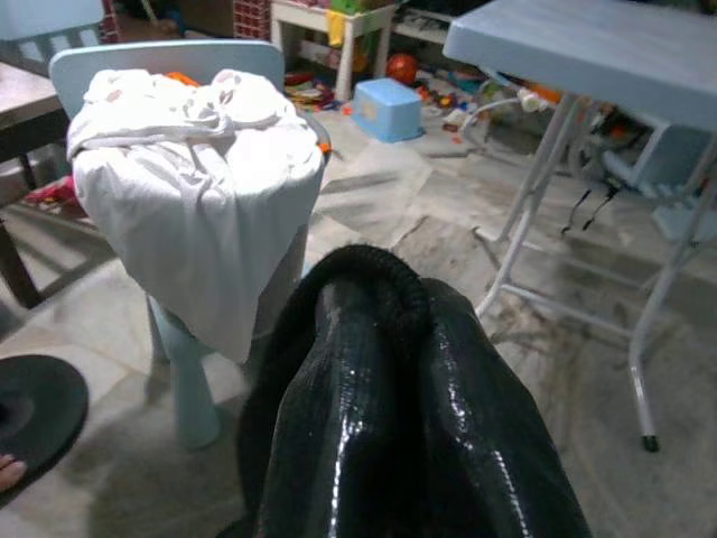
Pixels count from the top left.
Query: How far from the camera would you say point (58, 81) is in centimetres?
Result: Its depth is about 66.1cm.
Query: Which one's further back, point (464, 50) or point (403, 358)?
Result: Point (464, 50), I'd say.
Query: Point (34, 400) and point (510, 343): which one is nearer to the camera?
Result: It looks like point (34, 400) is nearer.
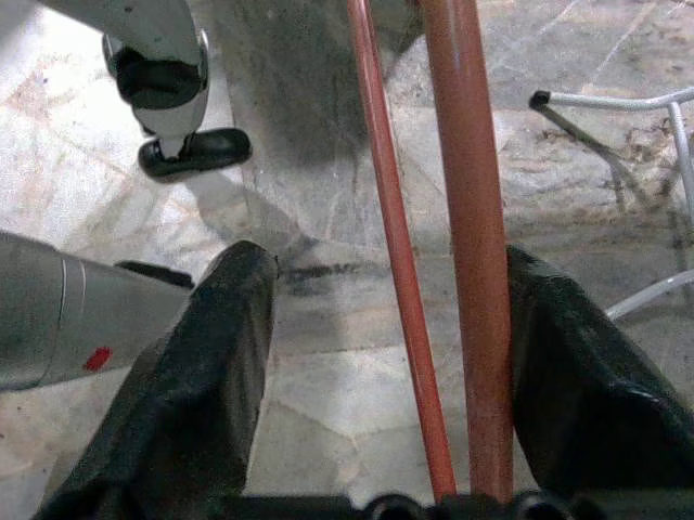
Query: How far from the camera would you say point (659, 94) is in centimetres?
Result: Its depth is about 97.5cm.
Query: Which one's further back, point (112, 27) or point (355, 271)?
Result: Point (355, 271), I'd say.
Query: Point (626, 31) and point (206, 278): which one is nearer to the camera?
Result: It looks like point (206, 278) is nearer.
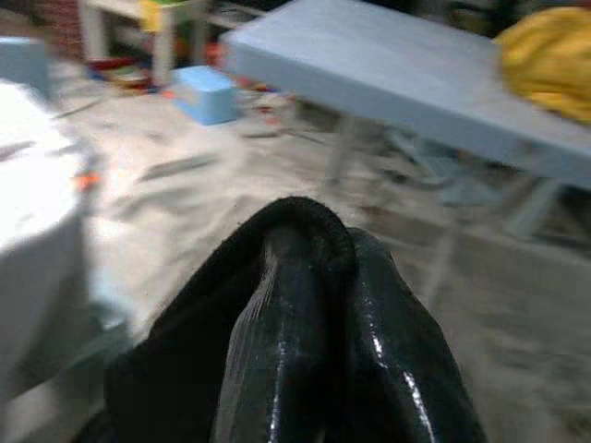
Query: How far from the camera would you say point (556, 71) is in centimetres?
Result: Its depth is about 53.3cm.
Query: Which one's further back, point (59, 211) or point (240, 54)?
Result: Point (240, 54), I'd say.
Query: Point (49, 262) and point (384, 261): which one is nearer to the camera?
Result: It looks like point (384, 261) is nearer.
